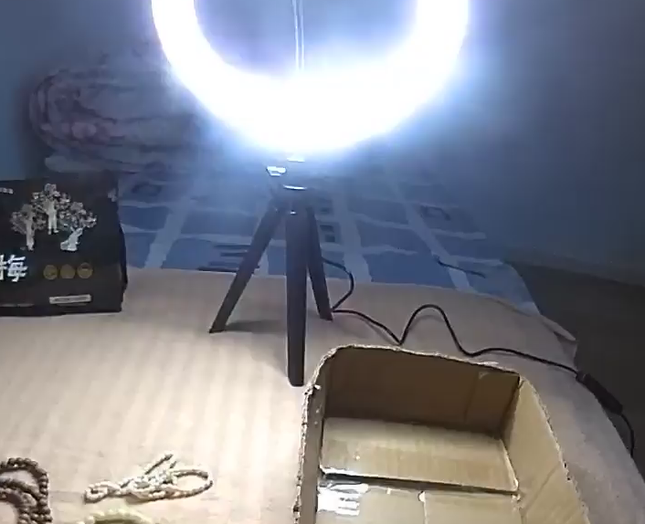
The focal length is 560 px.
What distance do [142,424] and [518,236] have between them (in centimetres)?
172.1

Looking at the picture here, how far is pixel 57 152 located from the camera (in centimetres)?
121.4

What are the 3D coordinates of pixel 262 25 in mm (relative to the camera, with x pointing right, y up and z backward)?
(-45, 211, -463)

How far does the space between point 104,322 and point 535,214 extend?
1649 millimetres

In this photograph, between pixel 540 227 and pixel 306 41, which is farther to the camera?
pixel 540 227

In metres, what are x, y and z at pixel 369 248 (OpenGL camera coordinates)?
(0.075, 0.022, -0.898)

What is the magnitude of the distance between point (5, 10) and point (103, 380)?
1.035m

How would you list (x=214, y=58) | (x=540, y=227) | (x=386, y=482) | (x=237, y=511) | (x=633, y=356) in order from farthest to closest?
(x=540, y=227) > (x=633, y=356) > (x=214, y=58) > (x=386, y=482) > (x=237, y=511)

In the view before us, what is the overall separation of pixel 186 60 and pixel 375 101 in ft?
0.548

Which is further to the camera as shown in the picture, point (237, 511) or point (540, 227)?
point (540, 227)

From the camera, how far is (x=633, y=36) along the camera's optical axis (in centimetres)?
162.4

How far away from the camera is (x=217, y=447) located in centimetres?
41.1

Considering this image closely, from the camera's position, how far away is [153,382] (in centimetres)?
48.3

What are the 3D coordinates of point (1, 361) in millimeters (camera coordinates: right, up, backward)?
(-317, -86, -486)

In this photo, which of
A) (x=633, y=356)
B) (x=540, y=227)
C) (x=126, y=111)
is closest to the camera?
(x=126, y=111)

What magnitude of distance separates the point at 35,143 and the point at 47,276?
79.7cm

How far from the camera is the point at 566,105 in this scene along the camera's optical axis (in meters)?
1.735

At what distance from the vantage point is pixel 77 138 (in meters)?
1.204

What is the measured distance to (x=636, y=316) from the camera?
1.674 m

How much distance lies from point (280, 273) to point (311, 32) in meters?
0.379

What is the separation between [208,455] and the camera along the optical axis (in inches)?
15.81

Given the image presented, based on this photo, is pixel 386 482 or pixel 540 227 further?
pixel 540 227

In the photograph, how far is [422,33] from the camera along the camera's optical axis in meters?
0.439
